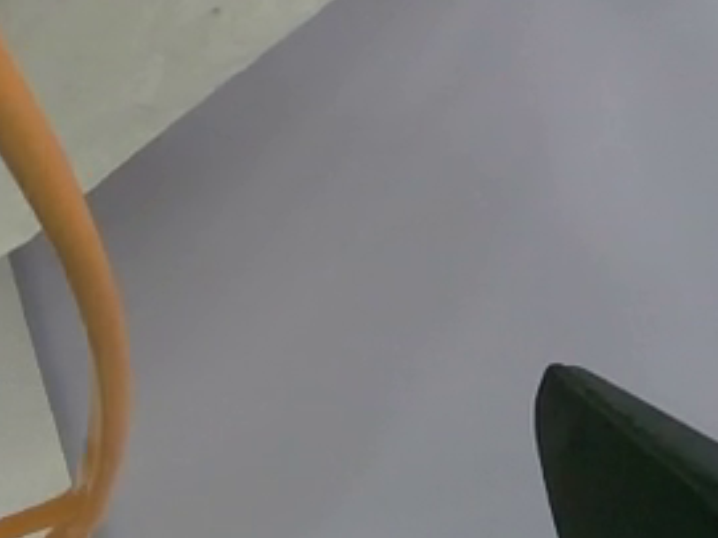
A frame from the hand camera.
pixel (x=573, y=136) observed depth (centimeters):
55.0
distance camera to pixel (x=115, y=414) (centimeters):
19.4
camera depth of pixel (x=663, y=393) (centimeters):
53.1
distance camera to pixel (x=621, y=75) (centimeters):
54.3
